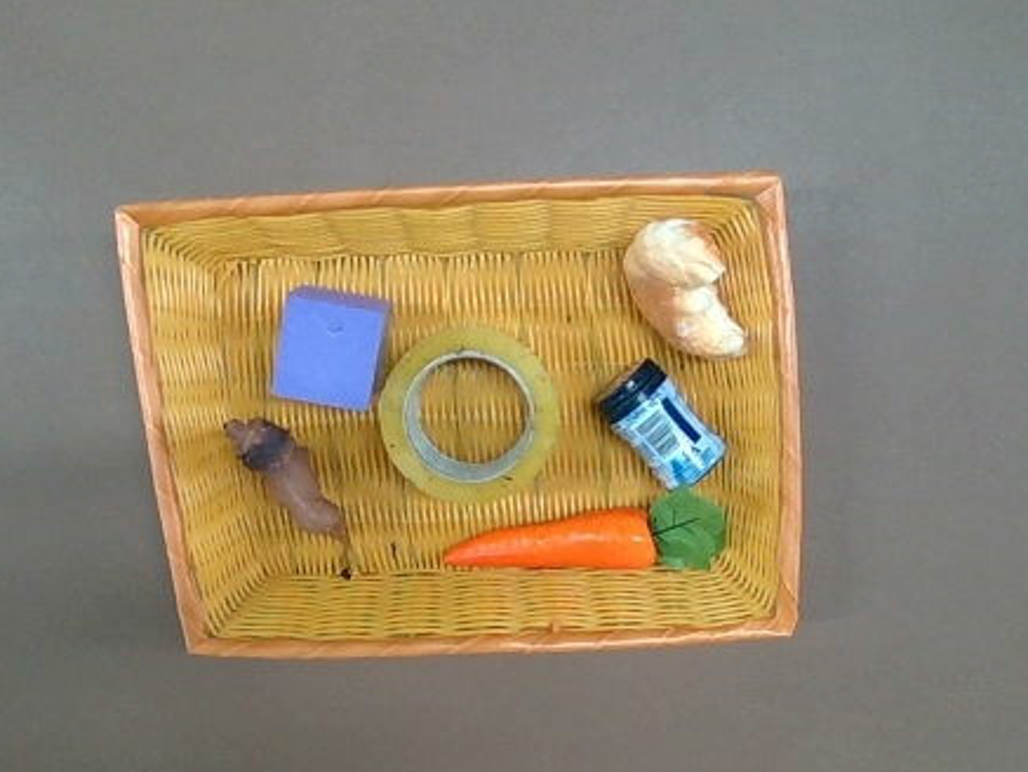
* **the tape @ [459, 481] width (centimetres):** 11.0
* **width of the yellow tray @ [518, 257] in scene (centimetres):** 39.0
